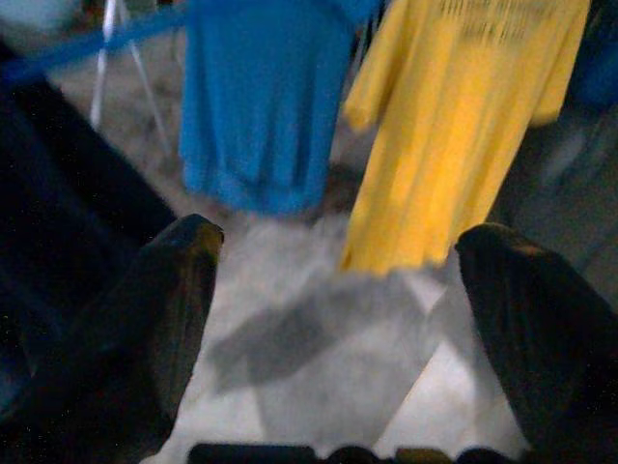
Q1. closest to cam between the surface at (558, 147) and the surface at (518, 54)? Answer in a sentence.
A1. The surface at (518, 54) is closer.

Q2. What is the distance between the camera and the surface at (410, 134)? Tell me briefly.
A2. Looks like 638 mm.

Q3. Camera-to-surface at (356, 392) range? Answer in a sentence.
A3. The depth is 780 mm.

Q4. Please give distance of the surface at (558, 147) from the surface at (410, 134). Answer in a sentence.
A4. My estimate is 463 mm.

Q5. Relative to the camera, is the surface at (270, 335) farther off than the surface at (149, 247)? Answer yes or no.
A5. yes

Q6. Depth estimate for the surface at (426, 67), please. Tell me briefly.
A6. Close to 572 mm.

Q7. Distance from the surface at (149, 247) to the surface at (426, 67)? Tell me briefly.
A7. About 586 mm apart.

Q8. what is distance between the surface at (518, 54) and the surface at (356, 392)
Tell me briefly.
A8. 682 mm or so.

